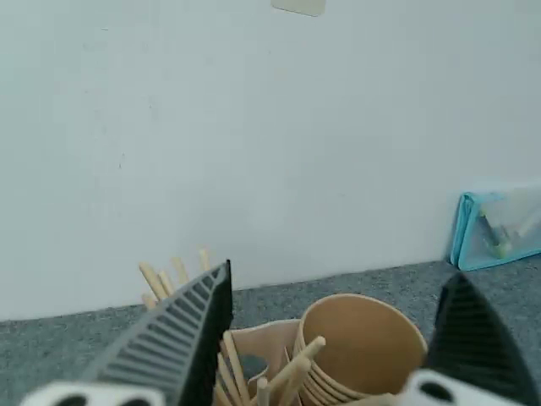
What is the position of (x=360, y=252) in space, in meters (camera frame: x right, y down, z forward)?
(0.137, 0.074, 0.541)

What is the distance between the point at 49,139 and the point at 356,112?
30.6 cm

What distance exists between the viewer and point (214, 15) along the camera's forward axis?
1.048 ft

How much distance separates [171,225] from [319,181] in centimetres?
18.0

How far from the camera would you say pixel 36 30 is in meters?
0.290

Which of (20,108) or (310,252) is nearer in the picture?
(20,108)

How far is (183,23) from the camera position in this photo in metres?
0.316

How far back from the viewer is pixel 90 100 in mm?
336

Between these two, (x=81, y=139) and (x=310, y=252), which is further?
(x=310, y=252)

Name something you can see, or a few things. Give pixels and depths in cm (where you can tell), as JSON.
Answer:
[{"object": "white wall", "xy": [253, 126], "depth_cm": 39.8}, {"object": "beige basket", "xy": [258, 342]}, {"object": "grey counter", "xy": [68, 337]}, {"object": "pale blue box", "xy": [499, 227]}]

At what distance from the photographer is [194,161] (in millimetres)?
404

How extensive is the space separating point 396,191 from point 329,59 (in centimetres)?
20.8

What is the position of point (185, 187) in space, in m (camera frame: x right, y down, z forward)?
(-0.084, -0.014, 0.416)

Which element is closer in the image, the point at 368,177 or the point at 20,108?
the point at 20,108

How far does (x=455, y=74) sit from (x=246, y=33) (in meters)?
0.239

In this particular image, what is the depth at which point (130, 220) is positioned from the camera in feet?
1.369

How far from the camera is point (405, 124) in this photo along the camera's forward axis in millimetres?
445

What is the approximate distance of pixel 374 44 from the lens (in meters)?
0.376
